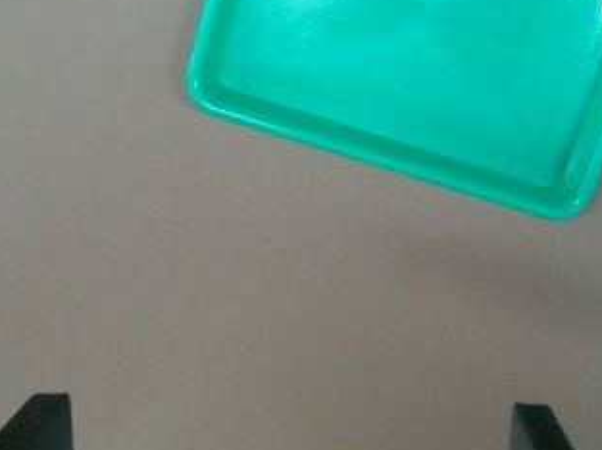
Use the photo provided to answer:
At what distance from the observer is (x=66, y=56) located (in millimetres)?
612

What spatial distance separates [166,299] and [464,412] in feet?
0.934

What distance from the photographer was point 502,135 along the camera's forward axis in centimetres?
60.0

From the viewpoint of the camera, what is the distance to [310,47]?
1.945 ft

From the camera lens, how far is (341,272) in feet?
2.125

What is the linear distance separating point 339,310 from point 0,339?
308mm

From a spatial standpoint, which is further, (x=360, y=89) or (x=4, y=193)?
(x=4, y=193)

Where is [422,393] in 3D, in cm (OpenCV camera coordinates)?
(10.9, 15.0, 67.6)

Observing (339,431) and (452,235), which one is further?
(339,431)

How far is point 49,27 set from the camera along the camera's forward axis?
606mm

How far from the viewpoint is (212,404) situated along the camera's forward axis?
697 millimetres

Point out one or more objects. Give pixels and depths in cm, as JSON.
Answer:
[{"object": "green tray", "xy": [437, 0], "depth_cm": 57.2}]

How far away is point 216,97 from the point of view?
597 millimetres

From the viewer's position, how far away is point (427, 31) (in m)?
0.580

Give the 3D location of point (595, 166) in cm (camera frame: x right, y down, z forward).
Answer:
(23.3, -4.6, 57.7)

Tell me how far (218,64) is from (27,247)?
236 millimetres

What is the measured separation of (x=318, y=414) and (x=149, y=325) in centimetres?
17.2
